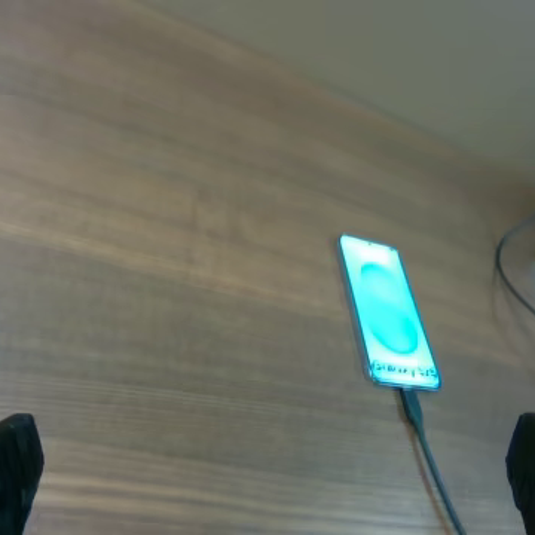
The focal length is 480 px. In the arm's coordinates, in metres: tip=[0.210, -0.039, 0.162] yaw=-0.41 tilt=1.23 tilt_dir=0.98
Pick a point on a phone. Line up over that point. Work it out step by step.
Phone: pixel (399, 354)
Where the gripper would land: below the image
Offset right in the image ≈ 0.196 m
Offset up in the image ≈ 0.168 m
Image right, in the arm's axes = (cos(yaw), sin(yaw)) = (cos(-0.41), sin(-0.41)) = (0.917, -0.399)
Image up, in the arm's axes = (-sin(yaw), cos(yaw)) = (0.399, 0.917)
Move = offset right · image right + offset up · image up = 0.196 · (0.917, -0.399) + 0.168 · (0.399, 0.917) = (0.247, 0.076) m
Target = tip + move = (0.210, -0.039) + (0.247, 0.076) = (0.457, 0.037) m
Length of the move = √(0.247² + 0.076²) = 0.258 m
Lined up to begin with (within 0.02 m)? 0.258 ≥ 0.02, so no
